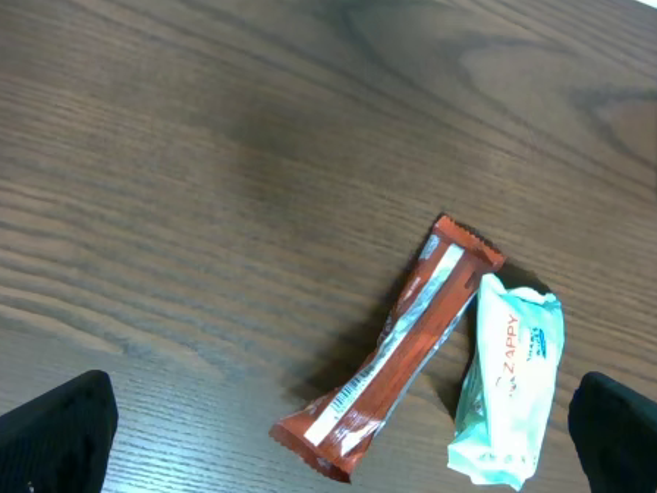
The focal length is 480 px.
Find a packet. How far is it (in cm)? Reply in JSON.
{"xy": [503, 411], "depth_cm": 26.3}
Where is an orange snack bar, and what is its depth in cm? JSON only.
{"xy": [327, 433], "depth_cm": 25.4}
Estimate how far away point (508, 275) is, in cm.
32.6
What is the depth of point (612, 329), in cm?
33.6
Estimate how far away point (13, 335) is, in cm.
26.5
